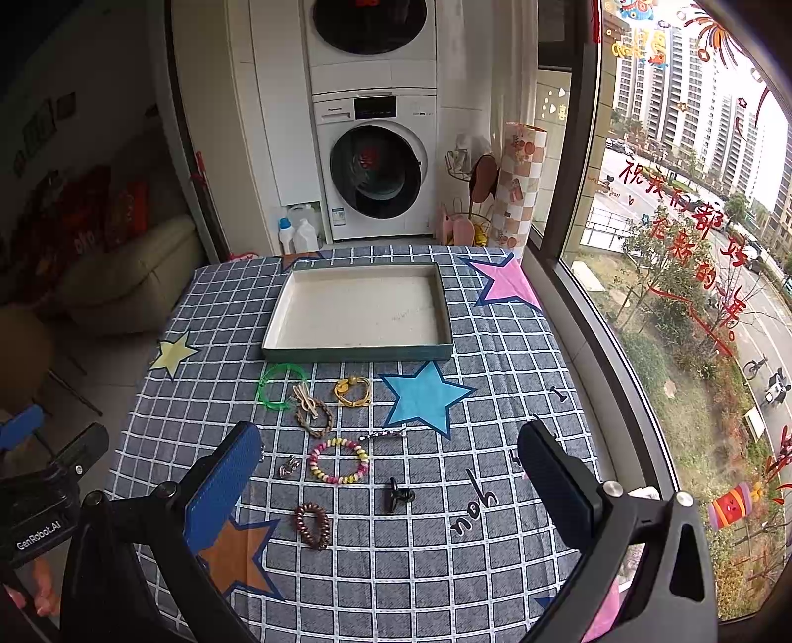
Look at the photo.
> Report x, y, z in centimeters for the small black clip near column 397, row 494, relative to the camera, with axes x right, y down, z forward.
(1.1, 18.0, 31.7)
